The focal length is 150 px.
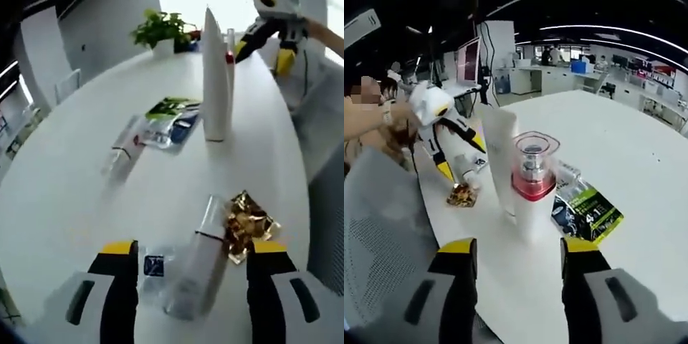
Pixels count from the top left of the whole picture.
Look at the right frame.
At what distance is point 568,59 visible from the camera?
3.670 meters

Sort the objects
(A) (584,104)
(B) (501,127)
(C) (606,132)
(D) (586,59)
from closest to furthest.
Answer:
(B) (501,127), (C) (606,132), (A) (584,104), (D) (586,59)

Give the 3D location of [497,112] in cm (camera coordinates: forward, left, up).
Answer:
(13.1, 1.8, 5.5)

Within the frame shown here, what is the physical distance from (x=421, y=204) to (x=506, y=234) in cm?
21.6

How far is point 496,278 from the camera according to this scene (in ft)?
0.578

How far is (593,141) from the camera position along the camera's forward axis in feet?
1.345

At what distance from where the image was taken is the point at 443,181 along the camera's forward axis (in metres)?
0.337

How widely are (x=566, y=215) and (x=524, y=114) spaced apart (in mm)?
475

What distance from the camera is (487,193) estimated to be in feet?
0.981

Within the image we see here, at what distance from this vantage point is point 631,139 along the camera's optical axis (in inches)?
16.14

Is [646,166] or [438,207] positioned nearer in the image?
[438,207]

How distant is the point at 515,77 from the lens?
3087 mm

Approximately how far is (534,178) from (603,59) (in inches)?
210.07

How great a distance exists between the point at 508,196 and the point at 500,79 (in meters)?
4.032

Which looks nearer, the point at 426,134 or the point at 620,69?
the point at 426,134

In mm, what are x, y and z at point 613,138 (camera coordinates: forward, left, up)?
(419, -321, 111)

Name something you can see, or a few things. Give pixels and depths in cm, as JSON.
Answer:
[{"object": "green packet", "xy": [588, 209], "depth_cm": 24.1}, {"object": "red collar", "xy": [531, 187], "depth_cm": 13.3}]

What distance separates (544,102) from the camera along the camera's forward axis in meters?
0.712
